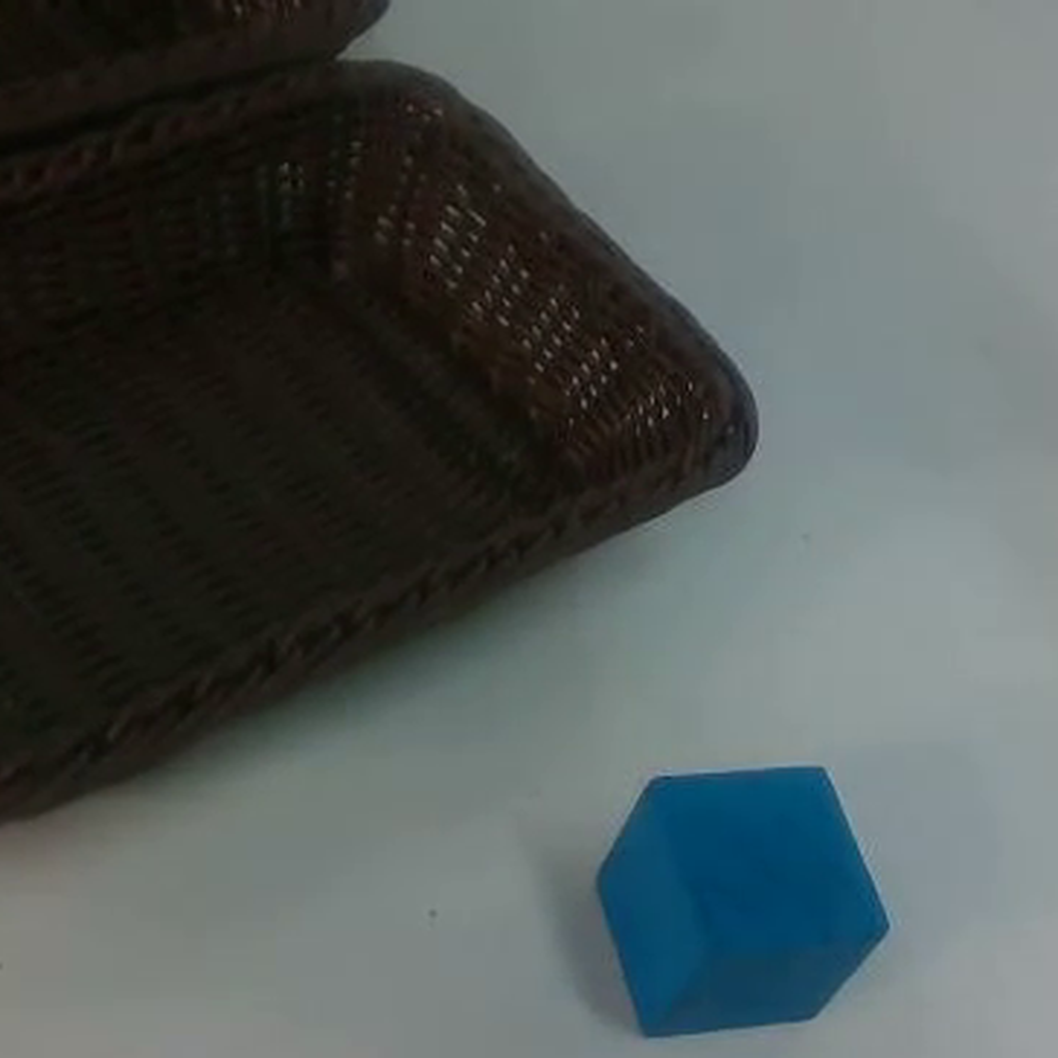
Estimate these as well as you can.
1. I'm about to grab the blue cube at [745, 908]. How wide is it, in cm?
Roughly 6.9 centimeters
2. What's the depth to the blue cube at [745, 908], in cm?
Roughly 42.7 centimeters
